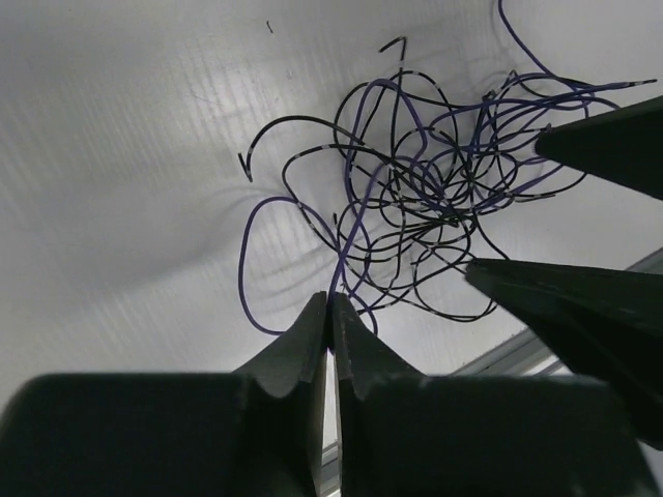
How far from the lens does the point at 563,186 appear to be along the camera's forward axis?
0.824ft

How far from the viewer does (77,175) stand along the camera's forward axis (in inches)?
6.17

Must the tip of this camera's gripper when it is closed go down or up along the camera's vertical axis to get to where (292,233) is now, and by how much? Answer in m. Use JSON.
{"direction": "up", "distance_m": 0.028}

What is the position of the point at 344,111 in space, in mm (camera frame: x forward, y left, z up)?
(186, -11, 67)

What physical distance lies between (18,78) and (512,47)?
0.219 m

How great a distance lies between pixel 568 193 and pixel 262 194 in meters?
0.200

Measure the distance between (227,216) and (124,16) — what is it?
84 millimetres

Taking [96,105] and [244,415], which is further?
[96,105]

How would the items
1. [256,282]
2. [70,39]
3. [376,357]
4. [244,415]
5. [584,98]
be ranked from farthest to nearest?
[584,98], [256,282], [70,39], [376,357], [244,415]

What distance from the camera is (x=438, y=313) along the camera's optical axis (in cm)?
24.9

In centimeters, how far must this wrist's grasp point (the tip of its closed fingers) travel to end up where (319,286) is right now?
6.4

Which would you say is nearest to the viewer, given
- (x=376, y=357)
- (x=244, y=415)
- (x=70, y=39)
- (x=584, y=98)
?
(x=244, y=415)

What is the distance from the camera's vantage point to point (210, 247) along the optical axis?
0.185 meters

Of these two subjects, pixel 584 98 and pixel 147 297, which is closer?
pixel 147 297

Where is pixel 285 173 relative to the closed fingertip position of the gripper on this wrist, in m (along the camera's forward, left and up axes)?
(0.037, 0.015, 0.055)

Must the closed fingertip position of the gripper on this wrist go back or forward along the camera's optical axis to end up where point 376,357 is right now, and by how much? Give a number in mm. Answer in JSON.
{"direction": "back", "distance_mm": 65}

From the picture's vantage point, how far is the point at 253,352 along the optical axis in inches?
8.39

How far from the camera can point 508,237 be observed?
0.249m

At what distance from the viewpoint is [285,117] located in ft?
0.585

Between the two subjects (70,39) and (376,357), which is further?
(70,39)

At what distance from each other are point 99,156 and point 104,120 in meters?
0.014

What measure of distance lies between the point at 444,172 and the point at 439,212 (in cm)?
2.3

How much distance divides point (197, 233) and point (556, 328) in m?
0.146

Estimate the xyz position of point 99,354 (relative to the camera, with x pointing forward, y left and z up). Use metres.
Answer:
(0.183, 0.099, -0.045)

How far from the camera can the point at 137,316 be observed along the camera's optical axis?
0.184 m

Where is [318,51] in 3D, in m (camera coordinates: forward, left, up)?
(0.174, 0.001, 0.088)

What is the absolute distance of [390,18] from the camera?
180mm
